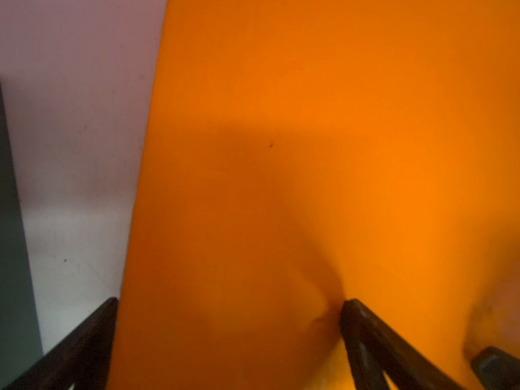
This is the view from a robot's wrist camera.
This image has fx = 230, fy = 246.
gripper translation to the lid at 325,123 (millimetres; positive means right and up and forward): (38, 67, 28)
